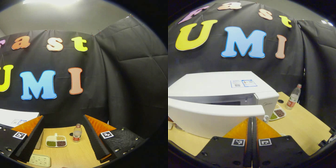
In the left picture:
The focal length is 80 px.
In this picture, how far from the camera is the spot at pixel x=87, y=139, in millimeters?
Roughly 443 millimeters.
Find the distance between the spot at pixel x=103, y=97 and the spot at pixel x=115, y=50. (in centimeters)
Around 57.1 centimeters, point to point.
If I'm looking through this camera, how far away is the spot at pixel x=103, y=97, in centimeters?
79.5 centimeters, roughly.
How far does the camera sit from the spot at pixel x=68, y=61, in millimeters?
Roughly 727 millimeters.
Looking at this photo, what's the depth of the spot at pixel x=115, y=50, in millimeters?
It's roughly 645 millimeters from the lens.
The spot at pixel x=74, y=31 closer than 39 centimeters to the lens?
no
